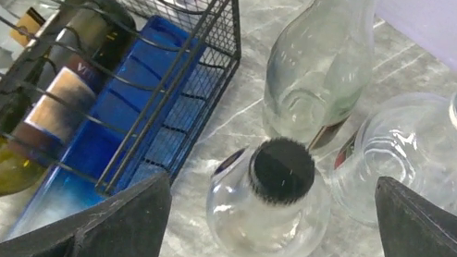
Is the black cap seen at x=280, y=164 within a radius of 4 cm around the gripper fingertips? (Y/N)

Y

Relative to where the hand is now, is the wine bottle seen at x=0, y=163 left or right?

left

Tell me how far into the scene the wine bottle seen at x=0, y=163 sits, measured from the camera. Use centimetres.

roughly 33.8 cm

